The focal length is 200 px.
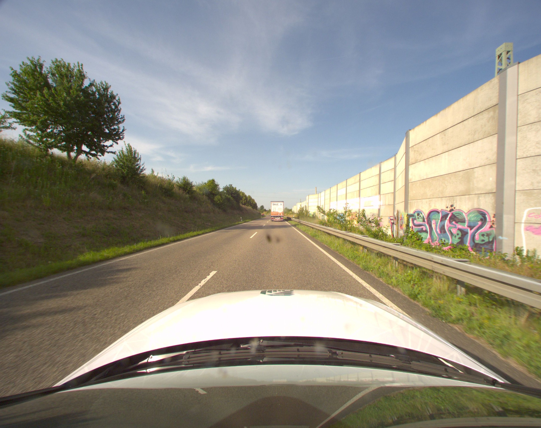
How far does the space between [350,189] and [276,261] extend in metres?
23.8

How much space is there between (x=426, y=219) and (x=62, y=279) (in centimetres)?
1390

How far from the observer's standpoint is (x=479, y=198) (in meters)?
7.51

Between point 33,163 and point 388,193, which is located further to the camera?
point 388,193

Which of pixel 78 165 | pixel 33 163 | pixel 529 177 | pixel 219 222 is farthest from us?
pixel 219 222

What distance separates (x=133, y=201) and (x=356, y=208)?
76.9 feet

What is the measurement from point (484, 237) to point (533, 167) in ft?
8.28

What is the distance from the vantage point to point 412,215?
11387mm

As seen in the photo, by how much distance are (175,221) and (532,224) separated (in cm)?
2195

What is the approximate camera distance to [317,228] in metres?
15.6

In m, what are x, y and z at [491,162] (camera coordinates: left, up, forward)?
(-7.65, 1.75, 7.14)

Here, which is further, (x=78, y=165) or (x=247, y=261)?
(x=78, y=165)

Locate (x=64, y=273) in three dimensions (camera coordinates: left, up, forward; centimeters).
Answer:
(552, -157, 532)

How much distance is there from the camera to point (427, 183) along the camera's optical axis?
10184 mm

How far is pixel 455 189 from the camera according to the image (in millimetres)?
8597

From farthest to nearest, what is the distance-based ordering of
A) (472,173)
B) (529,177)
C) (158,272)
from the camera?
(472,173) → (529,177) → (158,272)

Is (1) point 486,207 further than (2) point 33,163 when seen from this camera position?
No

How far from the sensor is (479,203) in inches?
296

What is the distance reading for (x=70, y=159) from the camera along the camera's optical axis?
15245 mm

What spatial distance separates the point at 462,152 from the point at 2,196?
19.5m

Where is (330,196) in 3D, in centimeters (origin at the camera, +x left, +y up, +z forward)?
(-1082, 300, 3891)

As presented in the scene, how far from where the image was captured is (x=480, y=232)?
7.47m

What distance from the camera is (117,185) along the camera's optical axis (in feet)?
53.7
